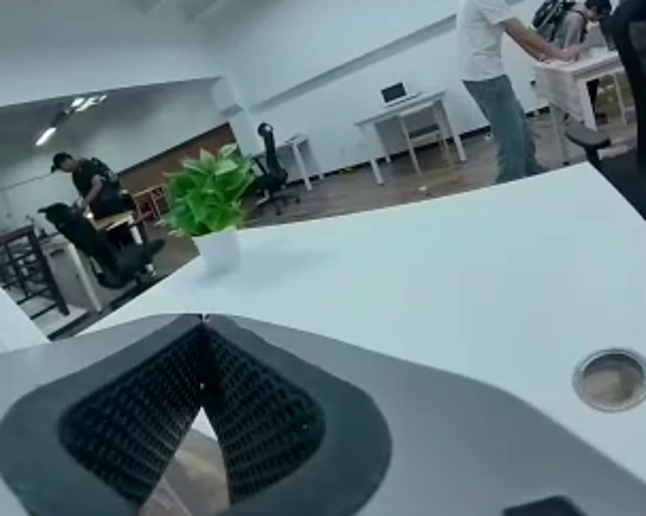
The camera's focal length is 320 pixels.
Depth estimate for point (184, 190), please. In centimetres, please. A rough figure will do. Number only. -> 61
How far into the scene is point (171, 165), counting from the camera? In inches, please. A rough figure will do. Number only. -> 184
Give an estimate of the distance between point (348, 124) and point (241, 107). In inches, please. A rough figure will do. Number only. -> 64
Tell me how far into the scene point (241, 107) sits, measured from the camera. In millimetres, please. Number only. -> 4431
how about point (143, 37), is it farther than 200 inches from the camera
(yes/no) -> No
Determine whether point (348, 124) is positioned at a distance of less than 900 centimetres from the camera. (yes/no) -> Yes
